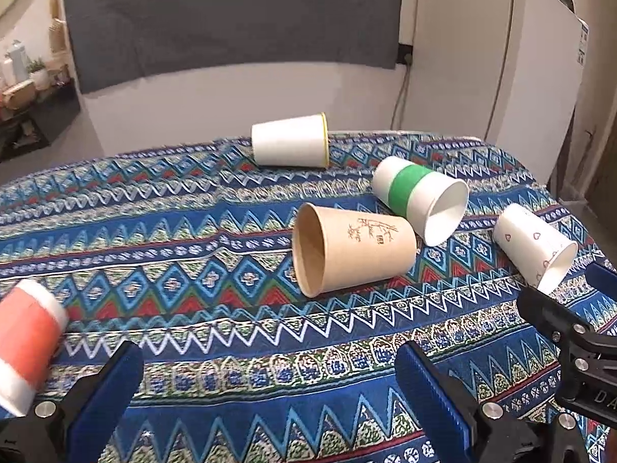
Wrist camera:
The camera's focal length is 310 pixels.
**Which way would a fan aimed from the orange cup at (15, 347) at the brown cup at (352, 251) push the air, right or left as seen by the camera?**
right

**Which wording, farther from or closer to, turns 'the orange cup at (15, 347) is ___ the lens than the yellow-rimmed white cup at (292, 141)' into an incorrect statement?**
farther from

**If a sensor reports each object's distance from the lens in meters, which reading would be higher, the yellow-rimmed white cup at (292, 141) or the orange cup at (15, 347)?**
the yellow-rimmed white cup

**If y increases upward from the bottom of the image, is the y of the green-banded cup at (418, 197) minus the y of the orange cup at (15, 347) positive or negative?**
positive

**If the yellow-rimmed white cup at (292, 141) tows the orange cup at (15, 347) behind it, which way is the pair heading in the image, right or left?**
right

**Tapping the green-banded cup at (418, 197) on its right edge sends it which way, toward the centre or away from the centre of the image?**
toward the centre

